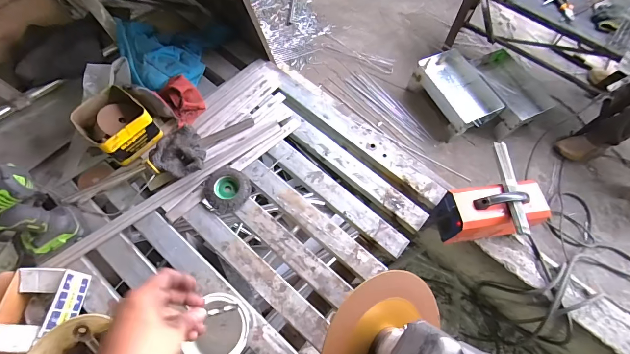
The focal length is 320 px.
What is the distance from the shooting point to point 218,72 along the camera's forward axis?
0.824 m

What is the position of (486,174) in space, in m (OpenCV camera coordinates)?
(0.745, -0.013, 1.400)

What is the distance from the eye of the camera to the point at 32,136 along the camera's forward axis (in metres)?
0.698

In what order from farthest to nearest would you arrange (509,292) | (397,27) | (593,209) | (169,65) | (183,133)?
(397,27) > (593,209) > (509,292) > (169,65) > (183,133)

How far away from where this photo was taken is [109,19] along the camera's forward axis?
2.476 ft

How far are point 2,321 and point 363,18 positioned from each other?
188.4 cm

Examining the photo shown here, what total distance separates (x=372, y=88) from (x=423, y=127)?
31.7 centimetres

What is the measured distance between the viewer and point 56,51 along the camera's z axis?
0.728 meters

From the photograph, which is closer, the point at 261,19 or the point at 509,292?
the point at 509,292

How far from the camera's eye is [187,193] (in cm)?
68.7

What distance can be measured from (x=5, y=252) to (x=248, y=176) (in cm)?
47.9

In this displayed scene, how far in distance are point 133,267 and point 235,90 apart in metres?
0.449

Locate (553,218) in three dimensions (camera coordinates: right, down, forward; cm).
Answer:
(95.6, 16.7, 129.7)

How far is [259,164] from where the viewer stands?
0.722 meters

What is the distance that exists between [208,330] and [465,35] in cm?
185.1

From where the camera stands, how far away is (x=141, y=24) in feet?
2.652

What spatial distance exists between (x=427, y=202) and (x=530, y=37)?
1592mm

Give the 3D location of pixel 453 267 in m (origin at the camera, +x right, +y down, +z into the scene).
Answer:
(0.614, 0.401, 1.432)

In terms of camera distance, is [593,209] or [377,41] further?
[377,41]

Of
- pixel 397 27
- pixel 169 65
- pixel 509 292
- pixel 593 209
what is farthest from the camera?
pixel 397 27

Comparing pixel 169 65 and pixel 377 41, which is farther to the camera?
pixel 377 41

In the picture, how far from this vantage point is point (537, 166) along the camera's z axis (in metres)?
1.440

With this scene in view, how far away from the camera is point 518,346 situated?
1343mm
